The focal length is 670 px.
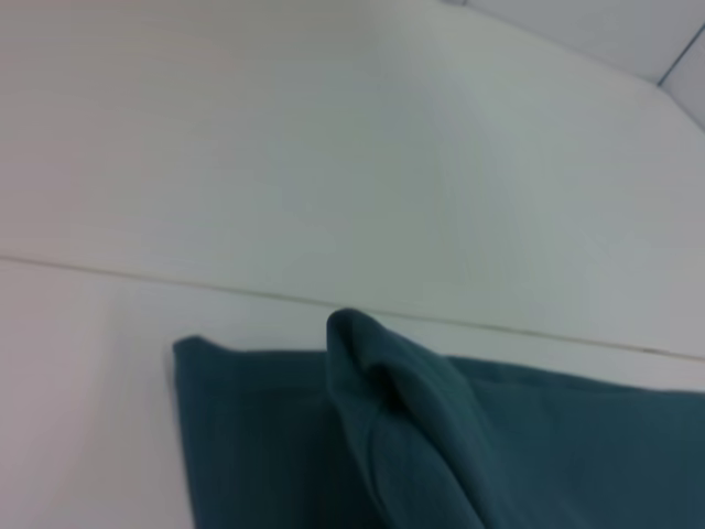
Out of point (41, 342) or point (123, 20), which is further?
point (123, 20)

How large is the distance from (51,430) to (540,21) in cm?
89.7

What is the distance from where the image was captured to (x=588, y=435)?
1.247ft

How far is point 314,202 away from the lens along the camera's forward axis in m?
0.431

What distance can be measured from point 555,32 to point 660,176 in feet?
1.031

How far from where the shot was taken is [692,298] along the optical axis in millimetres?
578

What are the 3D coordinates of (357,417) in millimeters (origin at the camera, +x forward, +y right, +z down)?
(293, 5, 65)

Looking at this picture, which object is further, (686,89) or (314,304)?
(686,89)

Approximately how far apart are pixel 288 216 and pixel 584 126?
0.501 metres

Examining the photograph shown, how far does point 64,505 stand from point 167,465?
0.130 ft

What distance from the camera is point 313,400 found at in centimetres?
31.0

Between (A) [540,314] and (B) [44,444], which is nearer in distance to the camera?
(B) [44,444]

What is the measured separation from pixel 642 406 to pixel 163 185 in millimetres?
323

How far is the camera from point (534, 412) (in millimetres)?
374

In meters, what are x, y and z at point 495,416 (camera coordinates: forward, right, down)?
(0.357, 0.079, 0.078)

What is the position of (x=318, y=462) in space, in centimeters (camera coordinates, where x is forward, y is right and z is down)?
(28.8, -1.1, 8.3)

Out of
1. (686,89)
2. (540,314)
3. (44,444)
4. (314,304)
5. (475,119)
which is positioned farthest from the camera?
(686,89)

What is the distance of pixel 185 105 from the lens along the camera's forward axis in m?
0.445

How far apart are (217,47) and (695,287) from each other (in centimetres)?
45.3

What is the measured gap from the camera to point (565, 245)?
54.4cm

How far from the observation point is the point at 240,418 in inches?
11.30

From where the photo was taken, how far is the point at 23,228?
1.023 ft

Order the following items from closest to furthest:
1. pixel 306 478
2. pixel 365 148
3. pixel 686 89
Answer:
1. pixel 306 478
2. pixel 365 148
3. pixel 686 89
